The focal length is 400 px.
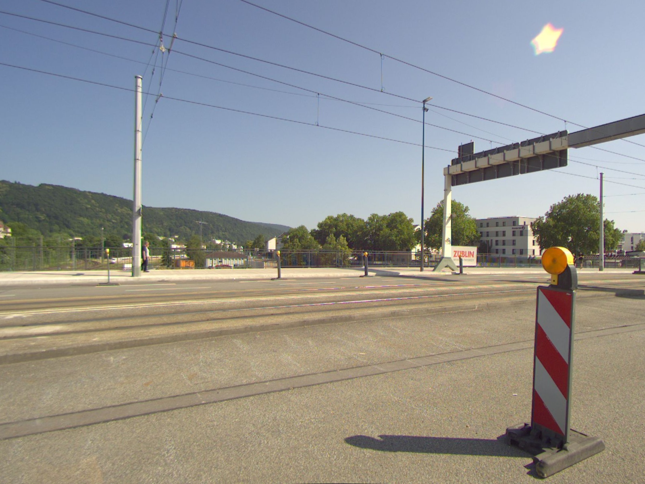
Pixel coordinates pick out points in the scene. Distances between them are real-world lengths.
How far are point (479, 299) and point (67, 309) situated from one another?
865 cm

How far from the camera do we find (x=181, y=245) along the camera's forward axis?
25.7 meters

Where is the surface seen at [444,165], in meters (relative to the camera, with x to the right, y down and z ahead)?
(9.32, -5.65, 30.02)

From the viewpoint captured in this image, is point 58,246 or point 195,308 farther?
point 58,246

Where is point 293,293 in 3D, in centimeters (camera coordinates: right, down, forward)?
(-72, 125, 1016)

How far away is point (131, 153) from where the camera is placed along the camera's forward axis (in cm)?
2041

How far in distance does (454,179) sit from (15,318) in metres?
28.4

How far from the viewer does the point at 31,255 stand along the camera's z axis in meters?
22.2

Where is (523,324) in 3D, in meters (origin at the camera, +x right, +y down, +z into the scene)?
(3.76, 1.49, 7.25)

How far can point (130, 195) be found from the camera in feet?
66.8

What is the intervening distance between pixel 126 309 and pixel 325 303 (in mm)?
3835

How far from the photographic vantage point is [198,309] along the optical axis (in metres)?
7.62

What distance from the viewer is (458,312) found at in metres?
8.28

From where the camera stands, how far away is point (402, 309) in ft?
26.6

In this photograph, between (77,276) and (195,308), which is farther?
(77,276)

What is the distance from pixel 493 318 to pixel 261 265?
20877 millimetres

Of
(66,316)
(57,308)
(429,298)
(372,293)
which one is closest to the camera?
(66,316)

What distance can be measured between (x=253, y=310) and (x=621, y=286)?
12.7 metres

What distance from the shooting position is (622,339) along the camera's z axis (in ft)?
20.6

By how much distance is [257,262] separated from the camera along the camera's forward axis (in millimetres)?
27978

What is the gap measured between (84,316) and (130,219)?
1469 centimetres

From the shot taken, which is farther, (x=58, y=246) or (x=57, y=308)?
(x=58, y=246)

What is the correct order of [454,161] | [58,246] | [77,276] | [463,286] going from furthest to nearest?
[454,161]
[58,246]
[77,276]
[463,286]
